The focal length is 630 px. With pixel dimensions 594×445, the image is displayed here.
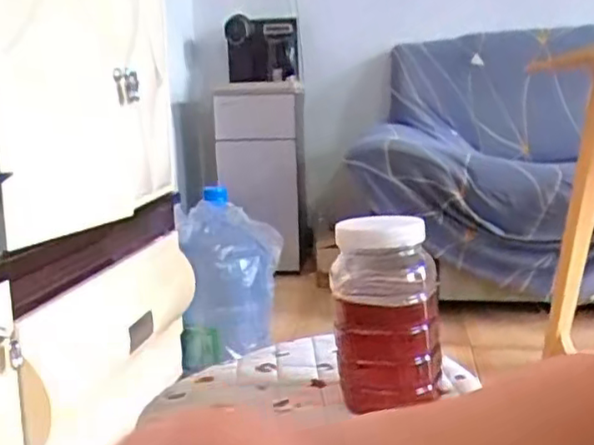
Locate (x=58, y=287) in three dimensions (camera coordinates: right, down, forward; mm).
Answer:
(-332, 90, 882)

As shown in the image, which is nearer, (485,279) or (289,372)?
(289,372)

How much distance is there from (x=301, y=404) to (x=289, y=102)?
1.88 m

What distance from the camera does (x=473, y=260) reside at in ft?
5.58

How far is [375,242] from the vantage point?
0.48m

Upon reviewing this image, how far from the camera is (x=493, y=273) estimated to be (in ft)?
5.66

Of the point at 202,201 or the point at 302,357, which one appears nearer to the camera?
the point at 302,357

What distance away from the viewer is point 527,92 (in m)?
2.15

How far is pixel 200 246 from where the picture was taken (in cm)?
134.8

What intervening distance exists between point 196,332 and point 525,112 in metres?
1.42

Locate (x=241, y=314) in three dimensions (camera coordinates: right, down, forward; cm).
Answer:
(-12.1, 20.1, 138.1)

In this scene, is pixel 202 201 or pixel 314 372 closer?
pixel 314 372

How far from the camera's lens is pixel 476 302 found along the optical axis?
5.826 feet

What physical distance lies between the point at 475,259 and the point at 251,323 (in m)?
0.66

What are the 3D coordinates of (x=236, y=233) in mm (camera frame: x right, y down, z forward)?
(-132, 25, 1386)

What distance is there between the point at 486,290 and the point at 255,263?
2.397 ft

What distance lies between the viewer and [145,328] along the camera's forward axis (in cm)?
107.2

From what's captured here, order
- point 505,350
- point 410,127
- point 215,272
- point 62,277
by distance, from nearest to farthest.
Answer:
point 62,277 → point 215,272 → point 505,350 → point 410,127

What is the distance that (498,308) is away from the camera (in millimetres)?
1752

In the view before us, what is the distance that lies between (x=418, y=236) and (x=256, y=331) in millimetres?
977

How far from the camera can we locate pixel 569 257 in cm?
138.5

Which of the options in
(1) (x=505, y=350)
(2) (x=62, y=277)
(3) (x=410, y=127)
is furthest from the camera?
(3) (x=410, y=127)

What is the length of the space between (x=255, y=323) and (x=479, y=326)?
2.095 ft
